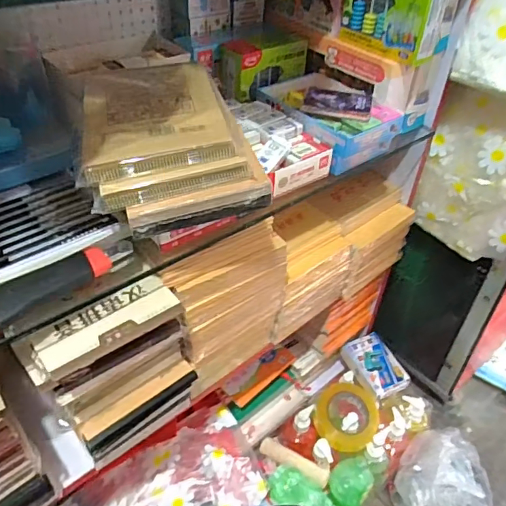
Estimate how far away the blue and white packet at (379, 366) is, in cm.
98.8
